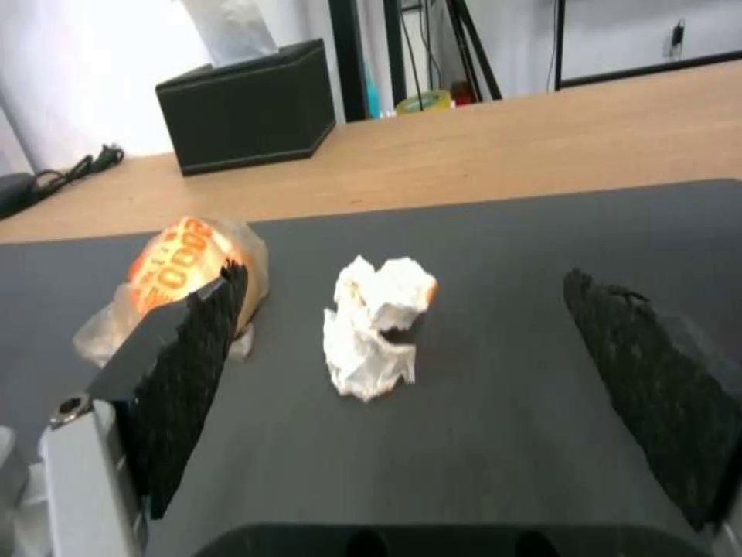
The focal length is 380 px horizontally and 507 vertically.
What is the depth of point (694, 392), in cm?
7.6
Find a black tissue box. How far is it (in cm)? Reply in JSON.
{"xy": [259, 111], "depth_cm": 48.8}
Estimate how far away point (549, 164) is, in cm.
33.3
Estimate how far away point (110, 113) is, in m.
0.640
